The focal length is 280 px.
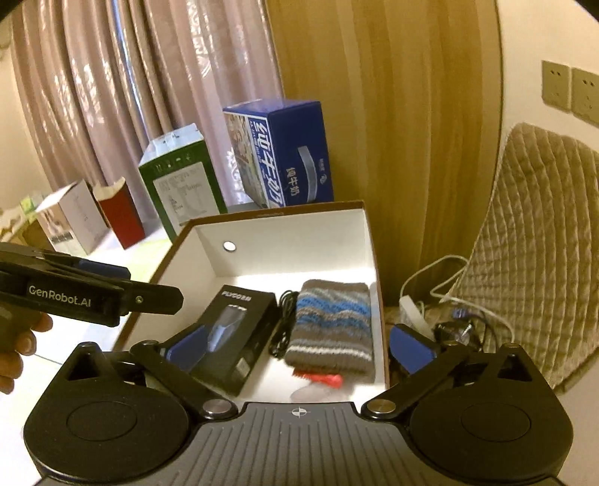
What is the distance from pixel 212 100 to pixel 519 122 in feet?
4.136

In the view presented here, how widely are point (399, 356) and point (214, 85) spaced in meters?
1.386

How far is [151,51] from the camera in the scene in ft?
3.192

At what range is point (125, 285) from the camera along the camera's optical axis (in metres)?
0.131

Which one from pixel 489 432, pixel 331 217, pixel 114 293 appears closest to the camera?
pixel 489 432

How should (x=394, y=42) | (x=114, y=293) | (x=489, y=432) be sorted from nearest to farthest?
1. (x=489, y=432)
2. (x=114, y=293)
3. (x=394, y=42)

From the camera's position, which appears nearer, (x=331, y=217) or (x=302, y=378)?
(x=302, y=378)

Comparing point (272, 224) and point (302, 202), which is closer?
point (272, 224)

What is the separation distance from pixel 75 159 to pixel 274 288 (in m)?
1.806

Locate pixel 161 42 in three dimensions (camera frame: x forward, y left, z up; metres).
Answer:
(0.943, 0.673, 1.069)

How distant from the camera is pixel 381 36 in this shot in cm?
39.6

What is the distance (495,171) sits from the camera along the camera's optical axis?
0.565 m

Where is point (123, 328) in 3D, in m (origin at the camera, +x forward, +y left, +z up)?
(0.237, 0.176, -0.070)

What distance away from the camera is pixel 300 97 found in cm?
48.6

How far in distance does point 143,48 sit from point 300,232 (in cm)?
139.5

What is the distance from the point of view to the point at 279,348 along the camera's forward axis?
1.059ft

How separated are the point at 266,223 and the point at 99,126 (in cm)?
154.4

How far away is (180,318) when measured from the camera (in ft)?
1.100

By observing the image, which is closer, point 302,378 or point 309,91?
point 302,378

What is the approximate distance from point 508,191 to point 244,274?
54.3 cm

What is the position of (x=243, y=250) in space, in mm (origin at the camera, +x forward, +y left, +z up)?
(406, 81, 13)

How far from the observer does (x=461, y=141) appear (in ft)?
1.729

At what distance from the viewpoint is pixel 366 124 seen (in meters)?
0.519
